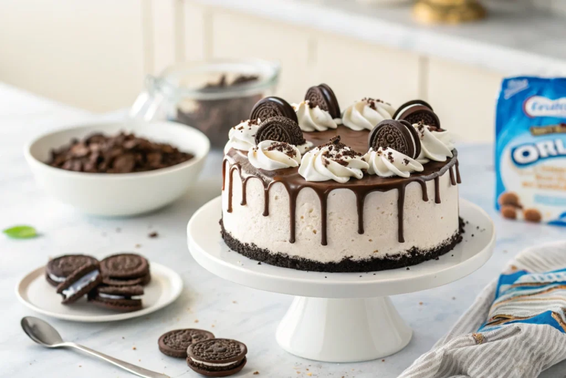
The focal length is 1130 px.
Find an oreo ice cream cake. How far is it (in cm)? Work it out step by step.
Pixel: (340, 185)
Edges: (223, 183), (456, 186)
Size in the image = sqrt((456 - 223)^2 + (186 - 183)^2) = 233 px
Real size: about 18.8 cm
Depth = focal length * real size / size in the image = 1130 * 18.8 / 233 = 91.2 cm
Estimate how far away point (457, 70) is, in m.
1.751
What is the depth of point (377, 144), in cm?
92.2
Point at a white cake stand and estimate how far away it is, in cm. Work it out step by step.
Pixel: (341, 296)
Edges: (196, 260), (481, 264)
Size in the image = sqrt((481 - 196)^2 + (264 - 260)^2) = 285 px
Real size: about 23.7 cm
Depth = focal length * real size / size in the image = 1130 * 23.7 / 285 = 94.0 cm
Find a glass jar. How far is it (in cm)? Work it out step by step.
Pixel: (208, 94)
Edges: (131, 109), (277, 82)
Size in the image = sqrt((277 - 131)^2 + (109 - 82)^2) = 148 px
Real size: about 18.1 cm
Depth = focal length * real size / size in the image = 1130 * 18.1 / 148 = 138.2 cm
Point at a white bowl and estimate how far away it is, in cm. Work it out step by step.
Pixel: (120, 184)
Edges: (36, 177), (204, 162)
Size in the image = sqrt((204 - 36)^2 + (177 - 162)^2) = 169 px
Real size: about 17.5 cm
Depth = focal length * real size / size in the image = 1130 * 17.5 / 169 = 117.0 cm
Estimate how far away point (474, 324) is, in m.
0.976
